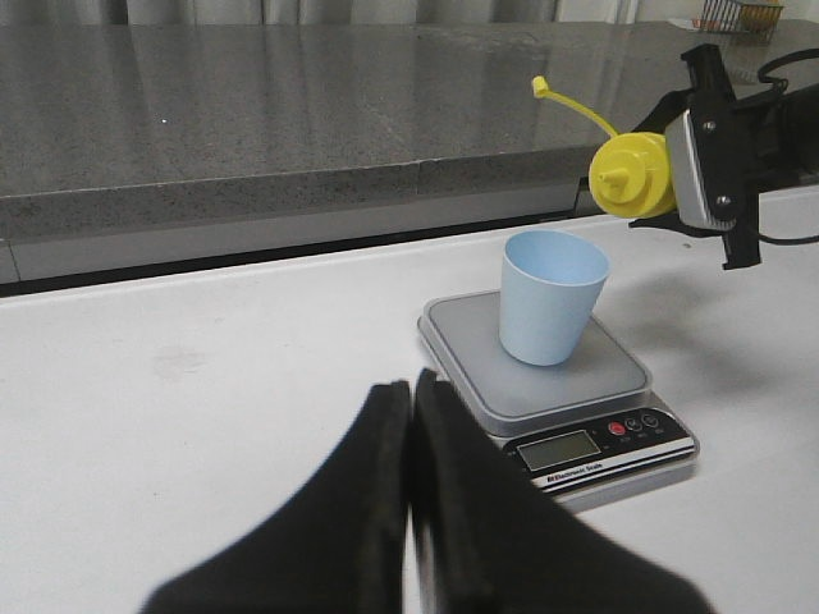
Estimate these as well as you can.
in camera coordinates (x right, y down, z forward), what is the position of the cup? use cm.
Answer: (11.2, -0.5, 48.1)
